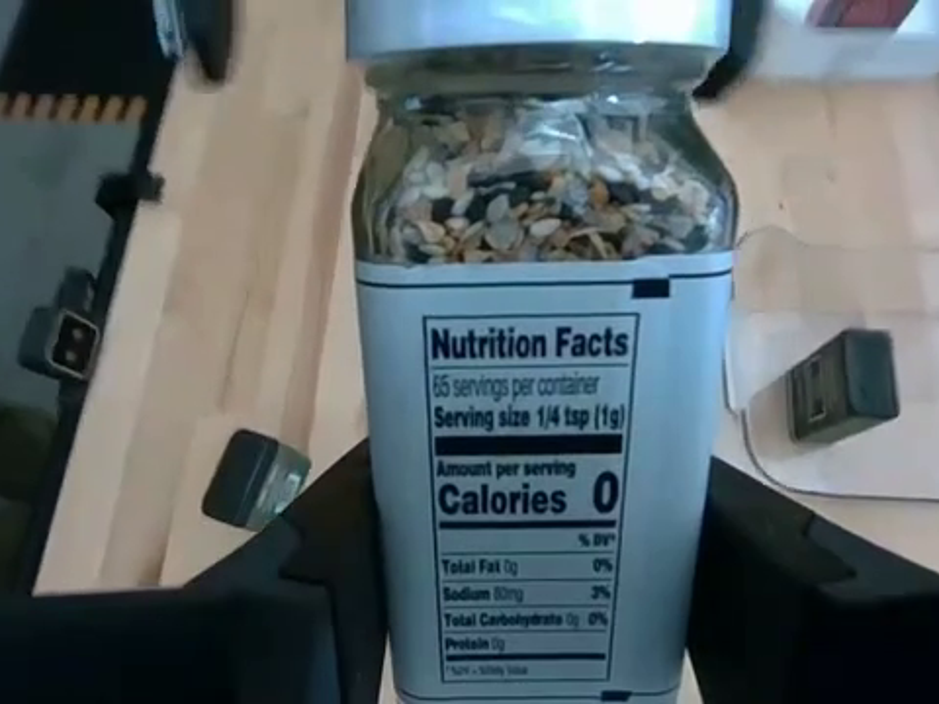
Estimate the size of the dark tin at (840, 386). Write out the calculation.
Real span ≈ 6.5 cm
Edge pixels: (835, 337), (846, 436)
Span in pixels = sqrt((846 - 835)^2 + (436 - 337)^2) = 100 px
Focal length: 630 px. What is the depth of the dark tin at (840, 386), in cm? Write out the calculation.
Distance from the camera = focal length * real span / span in pixels = 630 * 6.5 / 100 = 41.0 cm
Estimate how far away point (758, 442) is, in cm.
46.5
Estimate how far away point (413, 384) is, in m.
0.071
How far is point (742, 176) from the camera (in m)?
0.539
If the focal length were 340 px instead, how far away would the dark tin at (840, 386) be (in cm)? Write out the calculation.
Distance from the camera = focal length * real span / span in pixels = 340 * 6.5 / 100 = 22.1 cm
